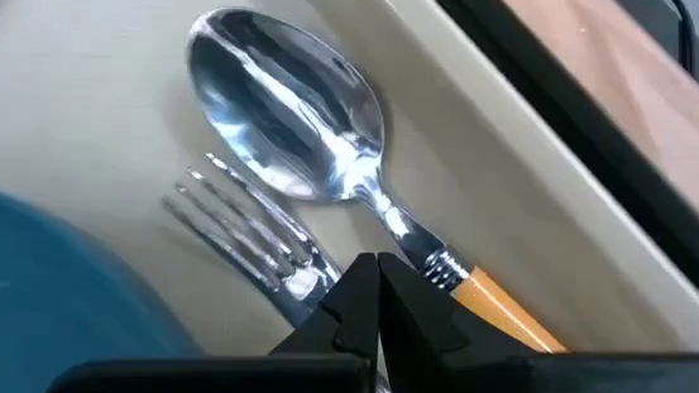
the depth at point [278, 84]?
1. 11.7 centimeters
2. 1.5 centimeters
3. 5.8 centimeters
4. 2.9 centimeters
1

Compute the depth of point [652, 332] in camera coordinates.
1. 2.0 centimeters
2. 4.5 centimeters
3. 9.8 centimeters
3

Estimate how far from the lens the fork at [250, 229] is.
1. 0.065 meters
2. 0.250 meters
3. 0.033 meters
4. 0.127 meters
4

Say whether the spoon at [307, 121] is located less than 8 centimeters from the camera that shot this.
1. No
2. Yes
1

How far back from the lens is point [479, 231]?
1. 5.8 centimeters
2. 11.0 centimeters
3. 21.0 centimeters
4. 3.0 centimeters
2

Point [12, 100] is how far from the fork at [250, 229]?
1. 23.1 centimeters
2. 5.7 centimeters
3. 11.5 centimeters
3

